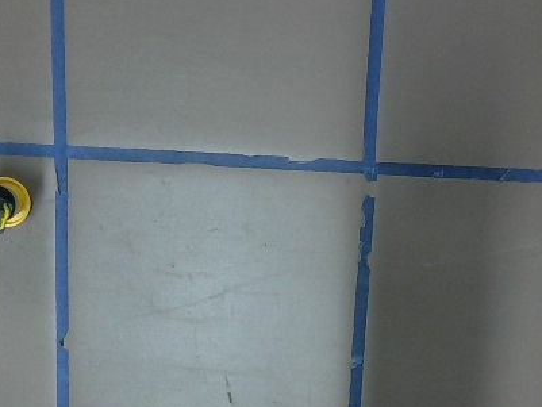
Input: depth of the spot at pixel 364,135
a) 479 millimeters b) 896 millimeters
Output: a
Input: Camera distance of the spot at pixel 104,22?
a) 488 millimeters b) 2049 millimeters c) 4198 millimeters d) 1000 millimeters
Output: a
Input: How far is the spot at pixel 381,361 from me, looking through this camera?
a) 498 millimeters b) 1085 millimeters c) 5152 millimeters d) 2364 millimeters
Output: a
Input: At what distance from the camera does the spot at pixel 331,371 appear?
a) 503 millimeters b) 274 millimeters
Output: a
Input: Depth estimate for the spot at pixel 392,268, please.
a) 488 millimeters b) 245 millimeters
Output: a
Input: From where this photo was taken, how far away is the spot at pixel 249,11?
a) 104 millimeters b) 476 millimeters c) 222 millimeters d) 48 millimeters
Output: b
